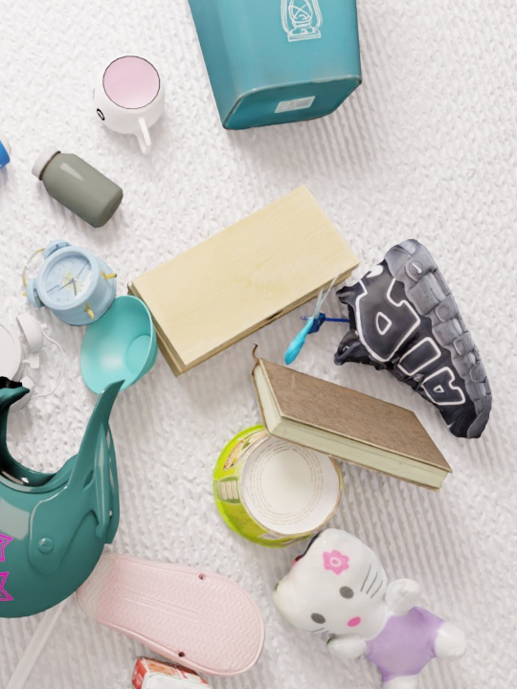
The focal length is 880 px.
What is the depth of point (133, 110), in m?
1.051
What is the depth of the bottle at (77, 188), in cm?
107.6
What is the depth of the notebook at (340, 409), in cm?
101.5
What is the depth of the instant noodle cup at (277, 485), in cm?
100.9
